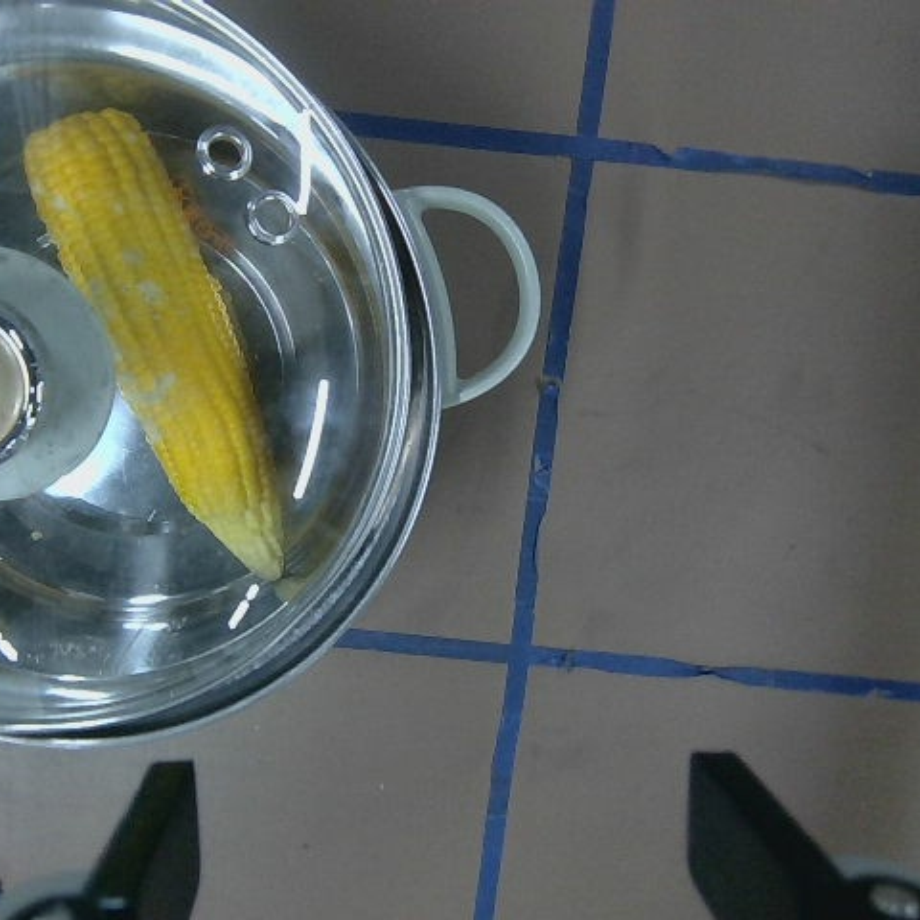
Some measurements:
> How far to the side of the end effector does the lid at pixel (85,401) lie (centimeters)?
Left: 8.9 cm.
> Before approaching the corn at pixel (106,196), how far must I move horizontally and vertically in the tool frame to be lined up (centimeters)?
Left: 10.3 cm; up: 13.1 cm.
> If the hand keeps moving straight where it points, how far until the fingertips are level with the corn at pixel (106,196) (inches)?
Approximately 6.3 in.
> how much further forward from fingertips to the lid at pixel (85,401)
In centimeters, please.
Approximately 8.8 cm.
